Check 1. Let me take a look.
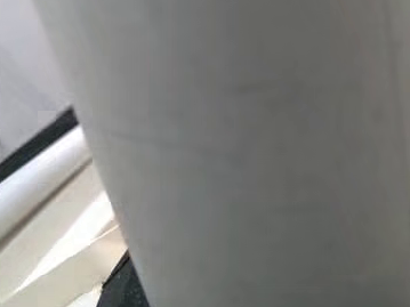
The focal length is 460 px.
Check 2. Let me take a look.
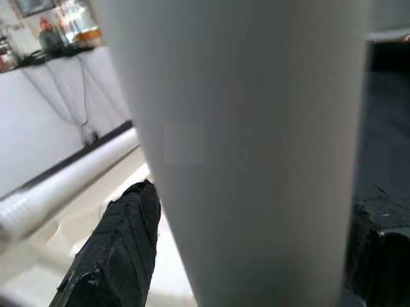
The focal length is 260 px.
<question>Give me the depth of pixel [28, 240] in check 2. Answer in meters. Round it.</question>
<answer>0.29 m.</answer>
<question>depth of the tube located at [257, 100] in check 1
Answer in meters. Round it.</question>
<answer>0.05 m.</answer>
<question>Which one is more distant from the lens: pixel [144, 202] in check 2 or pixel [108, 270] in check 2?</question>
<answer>Pixel [144, 202] in check 2.</answer>
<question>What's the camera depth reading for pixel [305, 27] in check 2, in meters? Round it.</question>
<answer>0.03 m.</answer>
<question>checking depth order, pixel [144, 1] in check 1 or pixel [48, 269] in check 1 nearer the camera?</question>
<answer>Pixel [144, 1] in check 1.</answer>
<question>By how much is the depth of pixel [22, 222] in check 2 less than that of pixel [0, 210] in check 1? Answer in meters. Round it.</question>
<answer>0.07 m.</answer>
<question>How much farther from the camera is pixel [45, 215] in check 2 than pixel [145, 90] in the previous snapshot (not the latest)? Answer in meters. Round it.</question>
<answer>0.28 m.</answer>
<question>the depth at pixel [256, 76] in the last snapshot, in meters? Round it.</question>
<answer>0.04 m.</answer>
